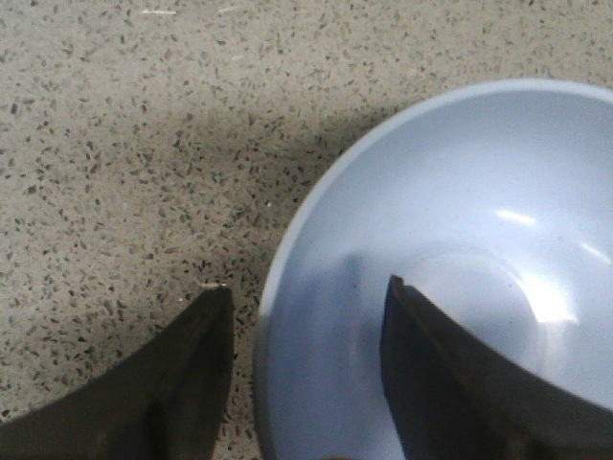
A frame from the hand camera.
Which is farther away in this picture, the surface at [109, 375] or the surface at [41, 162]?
the surface at [41, 162]
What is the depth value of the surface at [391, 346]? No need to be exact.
approx. 0.11 m
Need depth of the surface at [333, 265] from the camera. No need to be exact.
approx. 0.13 m
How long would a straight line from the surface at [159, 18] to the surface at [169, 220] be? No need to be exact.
approx. 0.07 m
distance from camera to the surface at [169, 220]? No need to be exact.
approx. 0.16 m
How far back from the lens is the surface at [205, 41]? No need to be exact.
approx. 0.17 m
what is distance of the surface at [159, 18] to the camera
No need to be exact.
approx. 0.16 m
